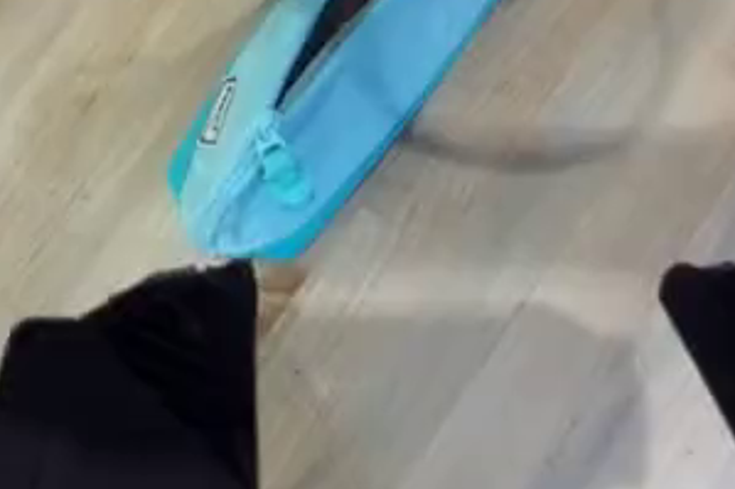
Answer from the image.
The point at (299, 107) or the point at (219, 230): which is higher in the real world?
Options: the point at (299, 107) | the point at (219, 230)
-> the point at (299, 107)
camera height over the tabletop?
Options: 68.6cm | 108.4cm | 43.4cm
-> 43.4cm
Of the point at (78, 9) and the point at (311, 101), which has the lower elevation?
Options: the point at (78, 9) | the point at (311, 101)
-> the point at (78, 9)
